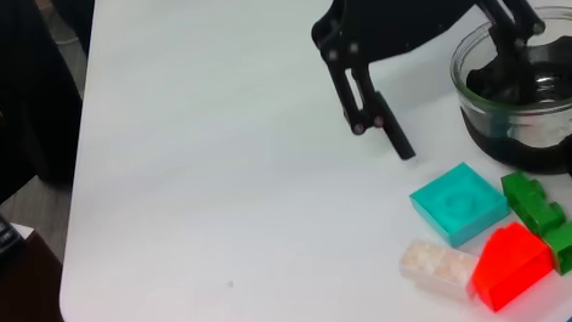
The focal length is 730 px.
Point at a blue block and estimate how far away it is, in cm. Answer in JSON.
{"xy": [458, 203], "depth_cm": 33.3}
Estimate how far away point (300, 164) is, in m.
0.406
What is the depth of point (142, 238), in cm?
40.4
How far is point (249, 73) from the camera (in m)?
0.495
